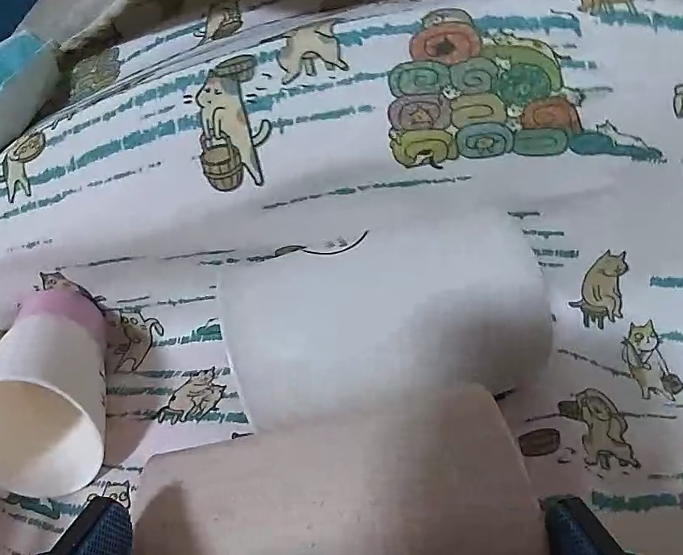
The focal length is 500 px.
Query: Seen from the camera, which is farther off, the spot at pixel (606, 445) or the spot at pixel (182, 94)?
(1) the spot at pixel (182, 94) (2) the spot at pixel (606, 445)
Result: 1
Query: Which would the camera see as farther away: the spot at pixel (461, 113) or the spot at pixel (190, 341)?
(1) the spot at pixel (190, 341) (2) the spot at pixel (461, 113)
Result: 1
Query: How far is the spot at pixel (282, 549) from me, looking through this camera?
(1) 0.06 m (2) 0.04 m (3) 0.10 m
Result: 3
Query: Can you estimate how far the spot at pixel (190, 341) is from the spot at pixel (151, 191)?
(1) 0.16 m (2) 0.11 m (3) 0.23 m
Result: 2
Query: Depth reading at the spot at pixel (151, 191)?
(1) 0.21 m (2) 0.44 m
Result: 1
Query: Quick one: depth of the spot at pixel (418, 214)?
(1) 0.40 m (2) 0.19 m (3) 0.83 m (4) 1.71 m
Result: 2
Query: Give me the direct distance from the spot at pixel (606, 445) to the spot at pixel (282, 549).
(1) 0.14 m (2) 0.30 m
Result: 1
